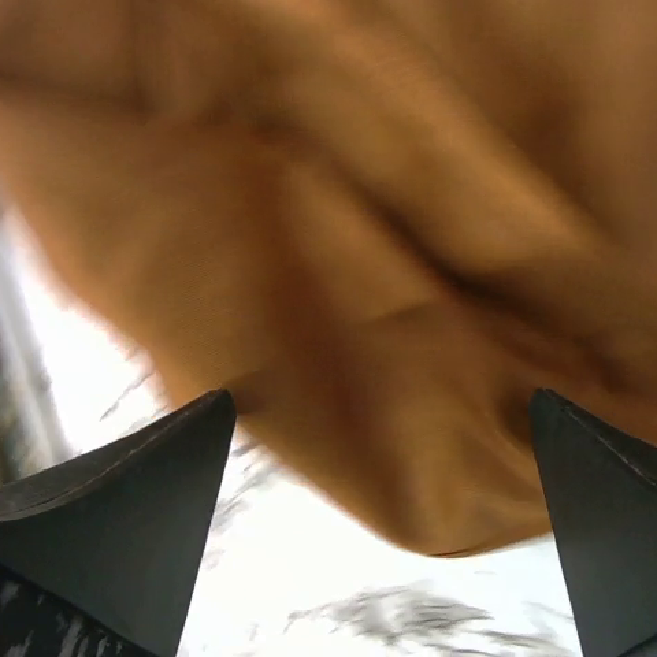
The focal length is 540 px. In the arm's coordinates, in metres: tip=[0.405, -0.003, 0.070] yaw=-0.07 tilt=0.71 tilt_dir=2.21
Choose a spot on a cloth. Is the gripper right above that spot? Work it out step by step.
Cloth: at (379, 218)
Spot straight below the gripper: (418, 370)
Error right in the image ~ -0.018 m
Error up in the image ~ 0.045 m
Image right, in the arm's axes = (cos(yaw), sin(yaw)) = (cos(-0.07), sin(-0.07)) = (0.998, -0.070)
Image up, in the arm's axes = (-sin(yaw), cos(yaw)) = (0.070, 0.998)
Move = error right * image right + error up * image up = -0.018 * (0.998, -0.070) + 0.045 * (0.070, 0.998) = (-0.015, 0.046) m
Target = tip + move = (0.405, -0.003) + (-0.015, 0.046) = (0.390, 0.043) m
Distance to move = sqrt((-0.015)**2 + 0.046**2) = 0.048 m
Lined up (within 0.02 m)? 0.048 >= 0.02, so no
